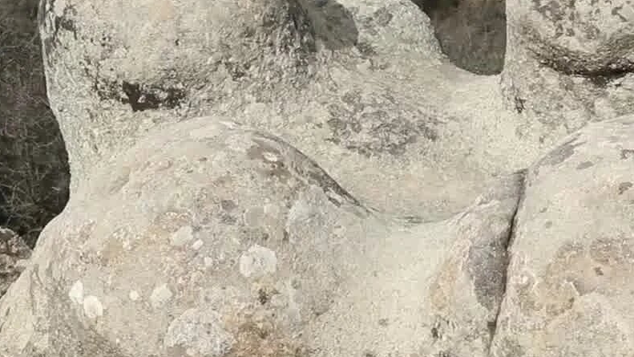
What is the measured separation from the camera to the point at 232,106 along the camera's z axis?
367 cm

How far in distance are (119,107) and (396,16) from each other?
1.47 m

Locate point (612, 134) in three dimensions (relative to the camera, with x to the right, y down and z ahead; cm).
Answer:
(76, -11, 258)

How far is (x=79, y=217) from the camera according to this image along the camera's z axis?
278cm

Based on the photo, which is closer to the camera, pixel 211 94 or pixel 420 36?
pixel 211 94

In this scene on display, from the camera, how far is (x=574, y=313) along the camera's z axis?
2.28m

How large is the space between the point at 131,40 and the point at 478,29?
14.2 meters

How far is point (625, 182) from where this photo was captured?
2.40 metres

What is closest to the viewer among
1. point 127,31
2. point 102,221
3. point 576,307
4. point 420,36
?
point 576,307

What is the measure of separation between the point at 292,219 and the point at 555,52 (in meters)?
1.45

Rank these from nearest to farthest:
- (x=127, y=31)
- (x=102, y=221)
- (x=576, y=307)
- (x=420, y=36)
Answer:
(x=576, y=307) → (x=102, y=221) → (x=127, y=31) → (x=420, y=36)

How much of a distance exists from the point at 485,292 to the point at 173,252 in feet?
2.66

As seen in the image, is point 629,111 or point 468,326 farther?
point 629,111

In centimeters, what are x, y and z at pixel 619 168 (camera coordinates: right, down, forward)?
(73, -2, 243)

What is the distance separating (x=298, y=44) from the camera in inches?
150

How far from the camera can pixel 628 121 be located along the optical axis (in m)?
2.68

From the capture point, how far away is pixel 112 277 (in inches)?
103

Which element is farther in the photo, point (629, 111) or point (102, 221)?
point (629, 111)

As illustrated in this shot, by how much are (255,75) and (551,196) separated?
151 cm

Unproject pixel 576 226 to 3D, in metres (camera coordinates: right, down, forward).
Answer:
(0.61, 0.11, 2.35)

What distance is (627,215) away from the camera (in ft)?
7.65

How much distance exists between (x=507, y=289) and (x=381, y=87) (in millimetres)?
1836

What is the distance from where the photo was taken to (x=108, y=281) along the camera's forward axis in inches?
103
